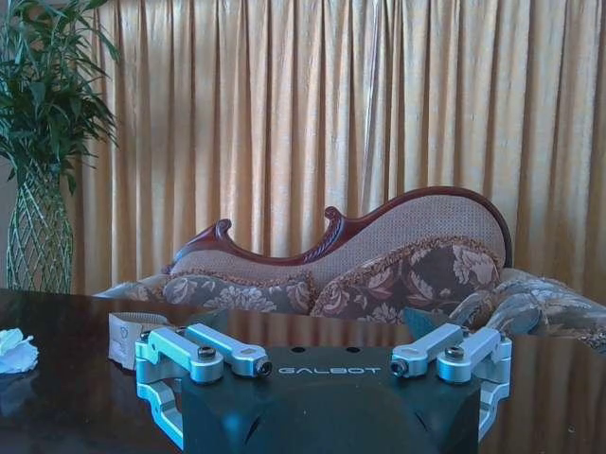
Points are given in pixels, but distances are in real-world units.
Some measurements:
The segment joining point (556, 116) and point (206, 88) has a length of 84 inches.
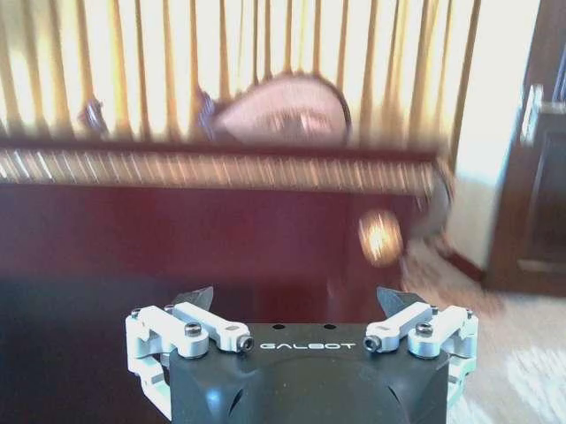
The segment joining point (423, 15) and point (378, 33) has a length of 12 inches.
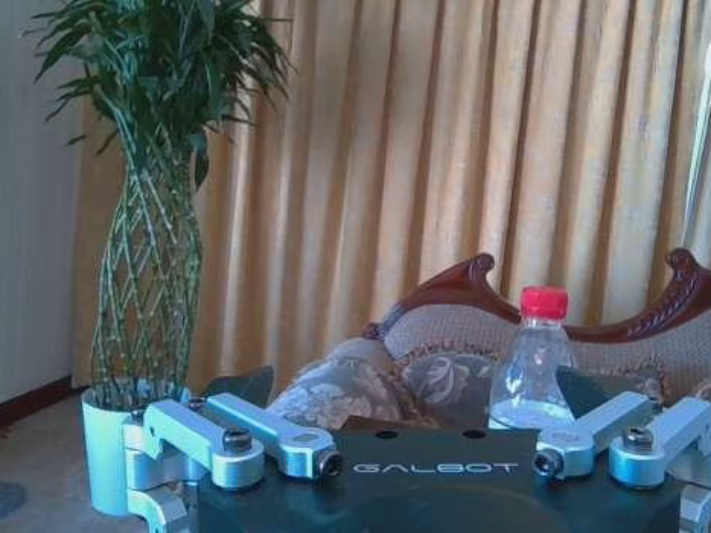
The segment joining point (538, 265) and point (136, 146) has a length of 58 inches.
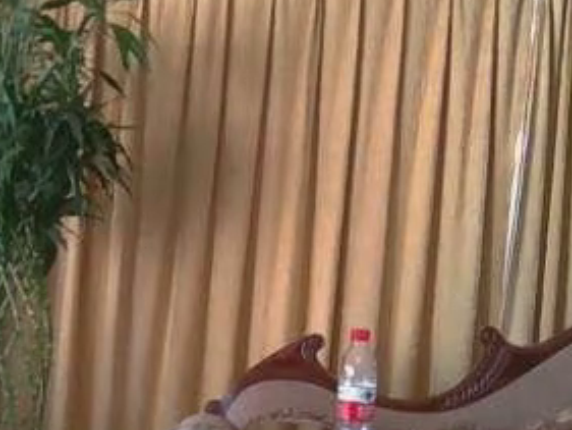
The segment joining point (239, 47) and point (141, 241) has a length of 35 inches.
